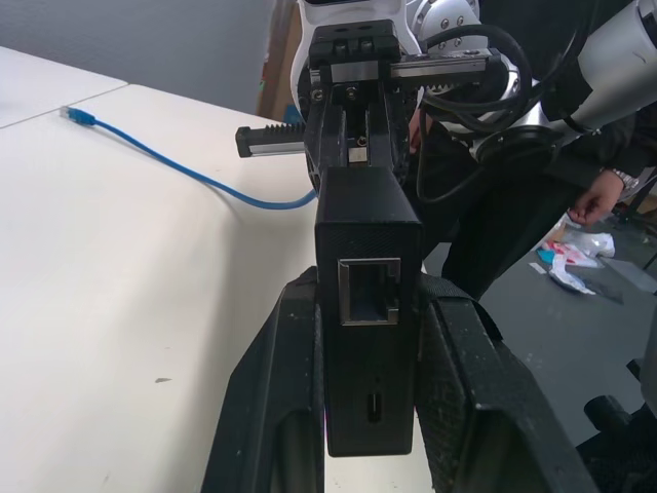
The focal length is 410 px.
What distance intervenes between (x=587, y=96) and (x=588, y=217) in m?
0.655

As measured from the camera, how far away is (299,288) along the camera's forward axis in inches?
3.36

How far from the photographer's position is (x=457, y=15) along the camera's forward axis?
0.236 metres

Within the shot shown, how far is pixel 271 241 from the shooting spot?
12.47 inches

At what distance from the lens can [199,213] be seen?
32.8cm

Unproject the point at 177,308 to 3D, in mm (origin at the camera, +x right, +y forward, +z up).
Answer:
(-85, 229, -33)

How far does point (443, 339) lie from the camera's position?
68mm

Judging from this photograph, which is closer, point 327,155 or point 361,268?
point 361,268

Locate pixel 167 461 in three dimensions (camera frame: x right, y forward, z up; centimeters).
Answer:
(-6.2, 15.5, -8.2)

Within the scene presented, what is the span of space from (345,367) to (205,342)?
0.486 feet

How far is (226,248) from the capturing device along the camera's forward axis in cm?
29.5

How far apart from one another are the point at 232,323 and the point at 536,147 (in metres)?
0.297

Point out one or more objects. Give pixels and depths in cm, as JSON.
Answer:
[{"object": "box", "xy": [366, 339], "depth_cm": 8.1}]

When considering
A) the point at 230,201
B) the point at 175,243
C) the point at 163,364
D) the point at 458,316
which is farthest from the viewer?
the point at 230,201

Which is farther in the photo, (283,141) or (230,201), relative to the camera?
(230,201)

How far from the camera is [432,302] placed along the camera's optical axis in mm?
78

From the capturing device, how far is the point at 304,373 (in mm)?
63
